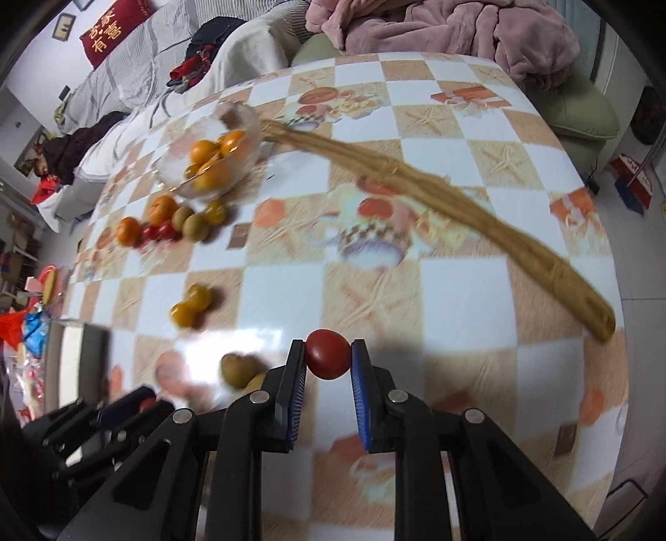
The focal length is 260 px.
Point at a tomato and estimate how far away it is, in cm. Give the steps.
Pixel: (327, 350)
Opposite edges: (328, 329), (328, 379)
Span in the image = 379 - 329 = 50 px
Actual span ≈ 2.3 cm
Depth = focal length · actual span / span in the image = 260 · 2.3 / 50 = 12.0 cm
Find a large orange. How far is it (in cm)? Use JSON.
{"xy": [160, 211], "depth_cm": 22.1}
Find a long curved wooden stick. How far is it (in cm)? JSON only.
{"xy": [544, 265], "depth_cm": 12.9}
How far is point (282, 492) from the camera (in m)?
0.132
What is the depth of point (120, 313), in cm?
22.6
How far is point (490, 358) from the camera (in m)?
0.132
